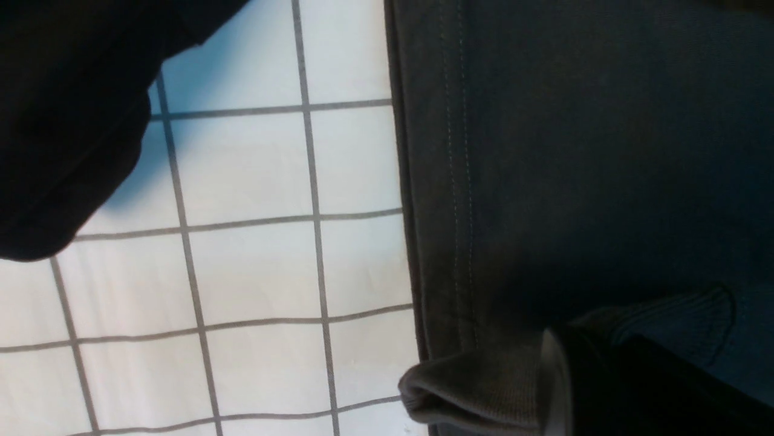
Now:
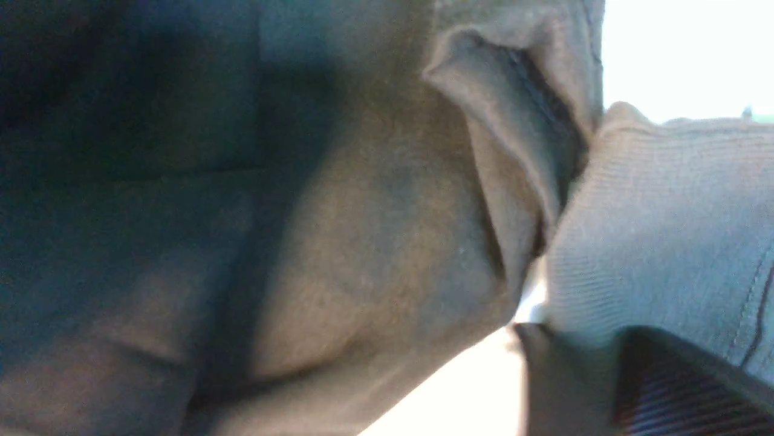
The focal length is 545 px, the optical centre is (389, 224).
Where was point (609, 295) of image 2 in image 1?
out of view
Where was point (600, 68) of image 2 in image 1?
out of view
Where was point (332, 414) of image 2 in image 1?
out of view
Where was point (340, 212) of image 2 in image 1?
out of view
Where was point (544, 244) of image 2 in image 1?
out of view
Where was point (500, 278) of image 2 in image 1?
out of view
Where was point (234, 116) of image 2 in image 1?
out of view
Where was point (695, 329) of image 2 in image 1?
out of view
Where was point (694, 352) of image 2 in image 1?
on the gripper
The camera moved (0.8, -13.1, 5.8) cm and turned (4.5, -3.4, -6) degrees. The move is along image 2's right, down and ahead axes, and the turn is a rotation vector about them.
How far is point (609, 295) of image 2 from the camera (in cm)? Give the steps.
In image 1: out of view, so can't triangulate
Depth ≈ 11.3 cm
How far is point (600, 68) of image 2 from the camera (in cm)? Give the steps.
In image 1: out of view, so can't triangulate
Depth ≈ 11.1 cm
